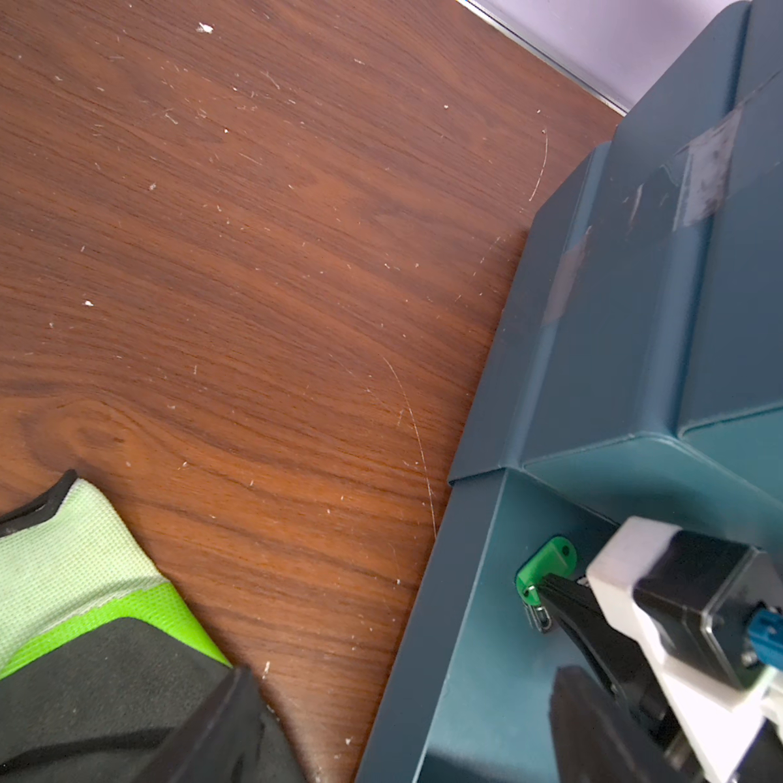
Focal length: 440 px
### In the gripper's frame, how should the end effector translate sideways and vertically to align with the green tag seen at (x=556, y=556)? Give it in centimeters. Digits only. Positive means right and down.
+9.4, +10.0

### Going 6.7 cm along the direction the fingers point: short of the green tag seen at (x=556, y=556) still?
Yes.

